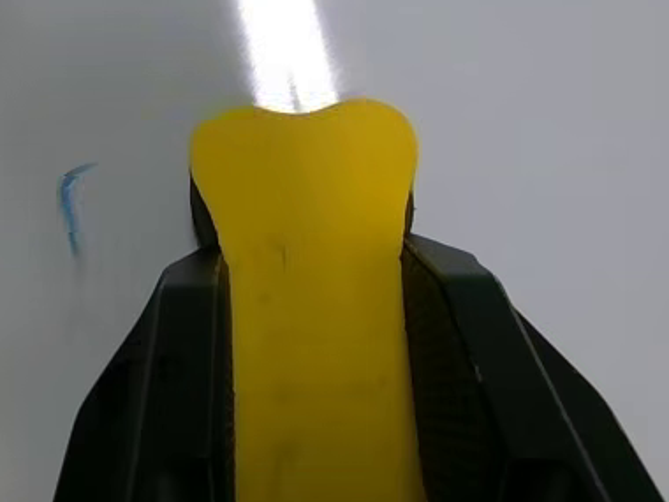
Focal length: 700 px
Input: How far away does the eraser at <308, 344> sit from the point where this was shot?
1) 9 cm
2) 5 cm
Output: 1) 9 cm
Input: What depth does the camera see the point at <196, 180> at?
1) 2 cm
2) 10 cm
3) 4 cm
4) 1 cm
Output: 2) 10 cm
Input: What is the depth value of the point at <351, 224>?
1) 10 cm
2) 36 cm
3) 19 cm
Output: 1) 10 cm
